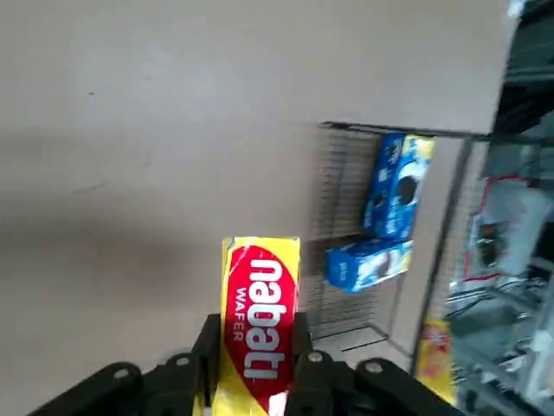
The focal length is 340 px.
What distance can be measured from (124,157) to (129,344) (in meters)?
0.273

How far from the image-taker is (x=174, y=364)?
0.106 meters

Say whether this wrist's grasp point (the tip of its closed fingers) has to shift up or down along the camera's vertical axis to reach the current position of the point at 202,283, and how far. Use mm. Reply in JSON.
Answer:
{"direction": "down", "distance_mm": 59}

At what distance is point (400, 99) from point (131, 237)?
19.30 inches

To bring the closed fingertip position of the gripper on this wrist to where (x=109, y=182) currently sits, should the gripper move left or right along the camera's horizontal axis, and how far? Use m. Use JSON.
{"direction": "left", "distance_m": 0.203}

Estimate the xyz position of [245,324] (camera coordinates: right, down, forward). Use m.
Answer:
(-0.013, 0.047, 0.138)

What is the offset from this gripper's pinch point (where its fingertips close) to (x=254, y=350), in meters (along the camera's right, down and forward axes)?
(-0.001, 0.002, -0.020)

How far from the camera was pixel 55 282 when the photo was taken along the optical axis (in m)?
0.422

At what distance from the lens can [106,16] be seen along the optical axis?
37.2cm

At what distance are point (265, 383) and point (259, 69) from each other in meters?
0.422

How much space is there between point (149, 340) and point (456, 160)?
2.160 feet

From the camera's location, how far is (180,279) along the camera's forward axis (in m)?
0.496

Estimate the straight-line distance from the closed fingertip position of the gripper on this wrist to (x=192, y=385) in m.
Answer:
0.061

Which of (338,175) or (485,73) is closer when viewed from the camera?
(338,175)

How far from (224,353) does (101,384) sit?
0.160 ft

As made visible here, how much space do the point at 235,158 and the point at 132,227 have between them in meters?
0.169

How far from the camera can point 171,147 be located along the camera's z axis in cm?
44.1

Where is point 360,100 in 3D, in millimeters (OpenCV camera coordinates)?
(135, -179, 548)

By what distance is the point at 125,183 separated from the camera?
428 millimetres

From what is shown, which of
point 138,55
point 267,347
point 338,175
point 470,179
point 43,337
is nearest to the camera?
point 267,347

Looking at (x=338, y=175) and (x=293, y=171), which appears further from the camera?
(x=338, y=175)

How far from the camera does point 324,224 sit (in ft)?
1.913

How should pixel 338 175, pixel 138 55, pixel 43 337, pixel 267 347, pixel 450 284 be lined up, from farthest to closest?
pixel 450 284, pixel 338 175, pixel 43 337, pixel 138 55, pixel 267 347

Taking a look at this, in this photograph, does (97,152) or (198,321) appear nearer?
(97,152)

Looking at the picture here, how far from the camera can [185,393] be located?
0.090 m

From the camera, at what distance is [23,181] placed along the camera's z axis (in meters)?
0.379

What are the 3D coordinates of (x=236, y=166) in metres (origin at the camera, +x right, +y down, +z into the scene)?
(-0.060, -0.062, 0.487)
